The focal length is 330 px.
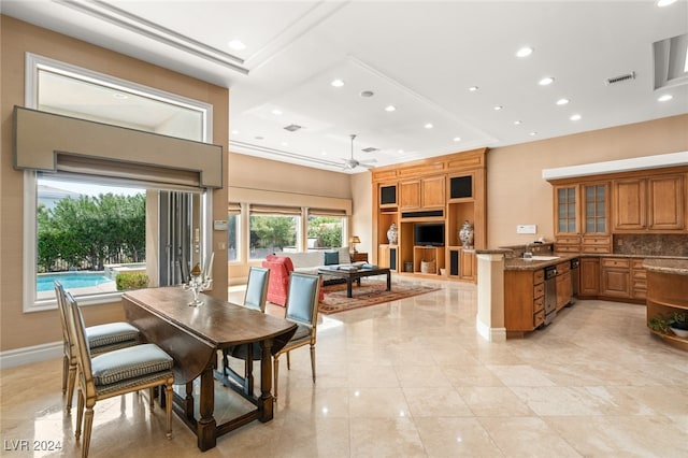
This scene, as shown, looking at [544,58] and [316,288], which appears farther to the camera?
[544,58]

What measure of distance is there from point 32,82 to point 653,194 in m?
8.63

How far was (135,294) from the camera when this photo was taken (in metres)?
3.21

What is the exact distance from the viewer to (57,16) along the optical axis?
3.12 m

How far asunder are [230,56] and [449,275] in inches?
273

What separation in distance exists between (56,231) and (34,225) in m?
0.29

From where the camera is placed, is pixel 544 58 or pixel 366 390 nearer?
pixel 366 390

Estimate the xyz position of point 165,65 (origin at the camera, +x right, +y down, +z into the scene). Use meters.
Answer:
(-2.14, -1.96, 3.98)

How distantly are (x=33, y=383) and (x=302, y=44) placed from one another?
159 inches

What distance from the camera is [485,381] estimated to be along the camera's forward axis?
9.48ft

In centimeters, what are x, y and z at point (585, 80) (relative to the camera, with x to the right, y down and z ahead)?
(327, -201, 450)

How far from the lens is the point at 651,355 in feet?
11.3

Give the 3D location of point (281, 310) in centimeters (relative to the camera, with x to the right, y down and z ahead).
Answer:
(-104, 134, 549)

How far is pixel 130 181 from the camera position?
3.89 m

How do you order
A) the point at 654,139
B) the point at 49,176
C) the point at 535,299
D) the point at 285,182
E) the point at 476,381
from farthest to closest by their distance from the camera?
the point at 285,182, the point at 654,139, the point at 535,299, the point at 49,176, the point at 476,381

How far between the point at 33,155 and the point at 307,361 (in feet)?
10.8

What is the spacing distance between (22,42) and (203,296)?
2.98 metres

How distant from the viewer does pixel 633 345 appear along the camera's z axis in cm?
373

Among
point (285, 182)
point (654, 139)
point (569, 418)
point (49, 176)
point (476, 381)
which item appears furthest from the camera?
point (285, 182)

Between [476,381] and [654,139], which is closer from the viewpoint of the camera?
[476,381]

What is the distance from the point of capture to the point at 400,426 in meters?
2.23

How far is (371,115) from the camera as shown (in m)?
5.91

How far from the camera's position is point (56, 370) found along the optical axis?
309 centimetres
